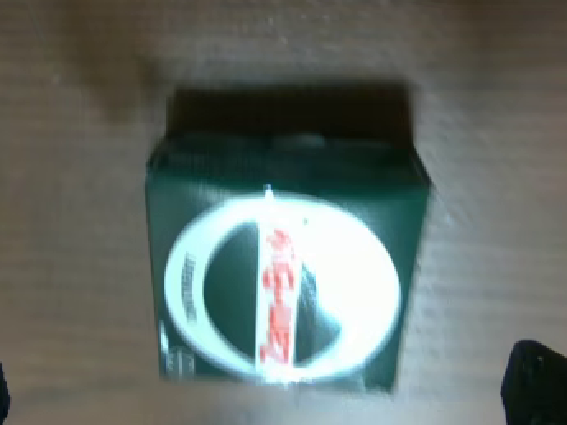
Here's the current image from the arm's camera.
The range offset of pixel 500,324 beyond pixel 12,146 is 28mm.
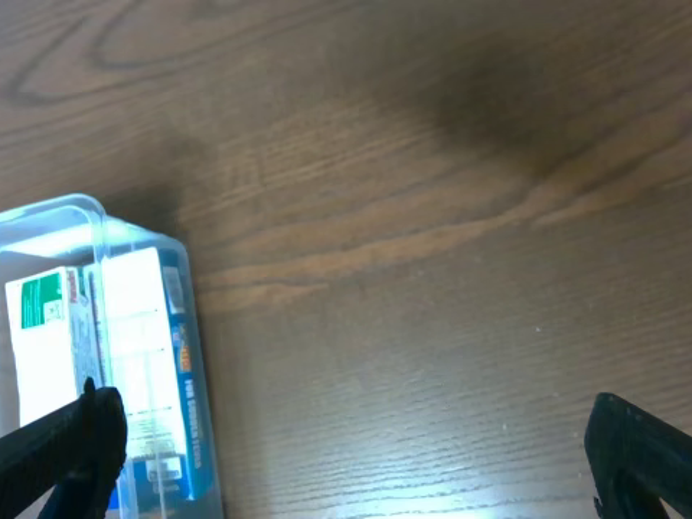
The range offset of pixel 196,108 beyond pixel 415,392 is 64mm.
